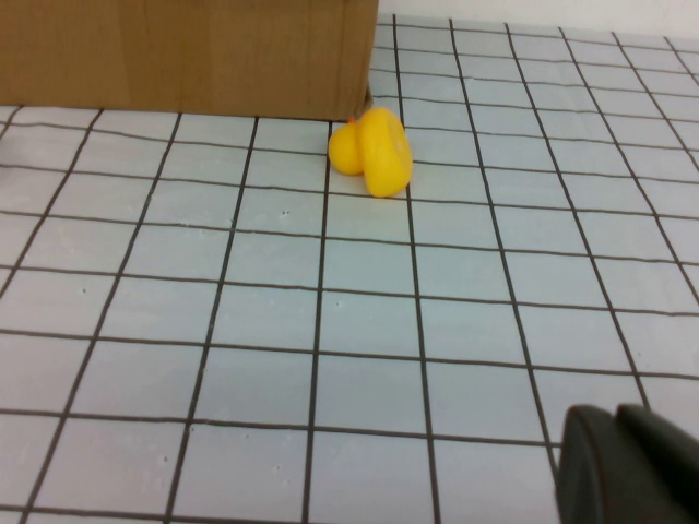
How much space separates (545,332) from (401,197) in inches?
4.67

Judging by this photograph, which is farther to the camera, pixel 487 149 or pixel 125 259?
pixel 487 149

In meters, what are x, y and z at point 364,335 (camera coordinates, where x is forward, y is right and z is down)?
(0.306, 0.008, 0.027)

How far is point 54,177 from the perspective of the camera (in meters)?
0.370

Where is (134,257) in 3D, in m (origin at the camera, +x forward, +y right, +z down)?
(0.330, -0.105, -0.010)

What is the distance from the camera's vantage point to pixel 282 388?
0.280 meters

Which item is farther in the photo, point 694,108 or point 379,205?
point 694,108

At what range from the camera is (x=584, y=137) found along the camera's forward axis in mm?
454

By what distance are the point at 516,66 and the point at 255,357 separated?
1.156ft

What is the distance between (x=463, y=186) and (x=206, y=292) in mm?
172

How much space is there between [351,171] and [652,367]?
0.632 feet

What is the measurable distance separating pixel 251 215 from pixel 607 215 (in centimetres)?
20.7

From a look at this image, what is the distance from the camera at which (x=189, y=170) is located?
38.6 centimetres

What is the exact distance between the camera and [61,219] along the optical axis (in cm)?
34.5

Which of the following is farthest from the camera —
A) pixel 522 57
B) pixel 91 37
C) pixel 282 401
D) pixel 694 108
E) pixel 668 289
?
pixel 522 57

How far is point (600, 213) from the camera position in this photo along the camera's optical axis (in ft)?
1.281

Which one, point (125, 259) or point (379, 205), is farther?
point (379, 205)

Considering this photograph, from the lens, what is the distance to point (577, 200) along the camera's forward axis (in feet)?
1.308

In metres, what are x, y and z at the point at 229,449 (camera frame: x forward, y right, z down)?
(0.258, -0.045, 0.067)

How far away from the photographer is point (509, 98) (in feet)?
1.585

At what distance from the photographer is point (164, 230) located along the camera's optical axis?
0.346 meters

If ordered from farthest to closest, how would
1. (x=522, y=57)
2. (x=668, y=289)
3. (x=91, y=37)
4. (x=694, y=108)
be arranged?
(x=522, y=57) → (x=694, y=108) → (x=91, y=37) → (x=668, y=289)
